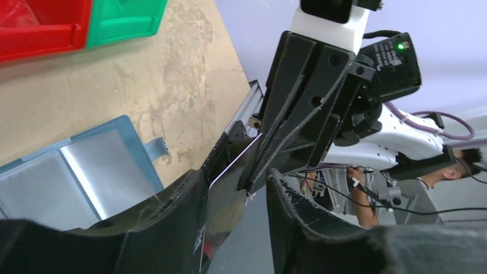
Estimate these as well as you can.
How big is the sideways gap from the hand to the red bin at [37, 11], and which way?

7.7 inches left

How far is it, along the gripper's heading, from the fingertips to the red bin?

6.8 inches

